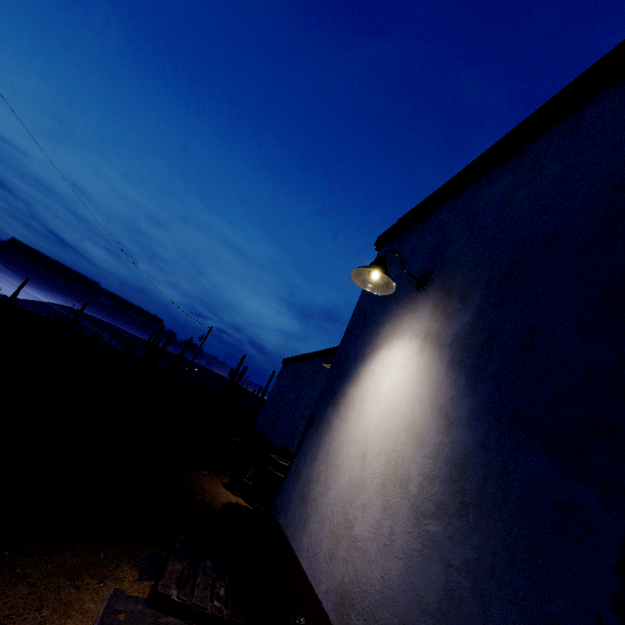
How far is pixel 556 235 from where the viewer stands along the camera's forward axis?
1986 mm

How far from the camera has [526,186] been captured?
8.22 ft

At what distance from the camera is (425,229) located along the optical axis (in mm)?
3877

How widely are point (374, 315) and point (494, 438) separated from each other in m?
2.38

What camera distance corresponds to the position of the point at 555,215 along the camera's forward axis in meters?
2.08

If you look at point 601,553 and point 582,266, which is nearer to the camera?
point 601,553

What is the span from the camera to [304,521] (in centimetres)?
299

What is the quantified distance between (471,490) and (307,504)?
1.97 m

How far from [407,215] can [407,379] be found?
2.72m

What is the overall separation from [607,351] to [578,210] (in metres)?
1.01

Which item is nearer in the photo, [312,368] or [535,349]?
[535,349]

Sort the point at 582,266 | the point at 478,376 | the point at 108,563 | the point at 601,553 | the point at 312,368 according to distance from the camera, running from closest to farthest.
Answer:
the point at 601,553 < the point at 582,266 < the point at 478,376 < the point at 108,563 < the point at 312,368

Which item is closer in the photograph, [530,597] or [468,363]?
[530,597]

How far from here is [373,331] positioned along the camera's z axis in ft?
12.3

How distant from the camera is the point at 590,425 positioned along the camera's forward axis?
132 centimetres

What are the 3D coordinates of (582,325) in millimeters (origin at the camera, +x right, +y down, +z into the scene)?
(1343, 66, 1554)

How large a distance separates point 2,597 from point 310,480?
7.88ft

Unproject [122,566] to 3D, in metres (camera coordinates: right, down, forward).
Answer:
(-1.78, 2.38, 2.93)

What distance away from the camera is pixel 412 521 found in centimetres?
188

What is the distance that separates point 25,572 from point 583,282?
430 centimetres

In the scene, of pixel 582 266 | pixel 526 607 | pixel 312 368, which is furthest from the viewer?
pixel 312 368

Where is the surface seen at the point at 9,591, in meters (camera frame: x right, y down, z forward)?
(-2.13, 1.96, 2.20)

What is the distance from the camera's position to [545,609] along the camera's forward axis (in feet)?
3.79
